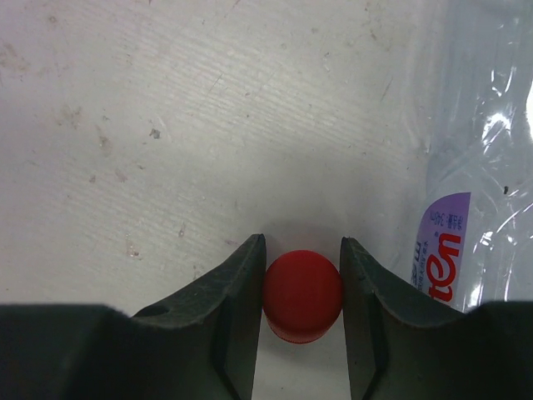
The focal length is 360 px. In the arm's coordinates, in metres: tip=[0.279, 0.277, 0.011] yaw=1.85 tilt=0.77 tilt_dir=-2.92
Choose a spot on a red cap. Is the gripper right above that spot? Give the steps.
Red cap: pixel (301, 279)
Where the gripper would land: (302, 243)
Offset right in the picture: about -0.001 m
Offset up in the picture: about -0.008 m
Picture right, in the arm's axes = (cos(yaw), sin(yaw)) = (cos(1.85), sin(1.85)) = (-0.276, 0.961)
Picture up, in the arm's axes = (-sin(yaw), cos(yaw)) = (-0.961, -0.276)
Move = offset right * picture right + offset up * picture up = -0.001 * (-0.276, 0.961) + (-0.008) * (-0.961, -0.276) = (0.008, 0.001) m
Goal = tip + move = (0.279, 0.277) + (0.008, 0.001) = (0.287, 0.278) m
Length of the move = sqrt(0.008^2 + 0.001^2) = 0.008 m
Lined up (within 0.02 m)? 0.008 < 0.02, so yes
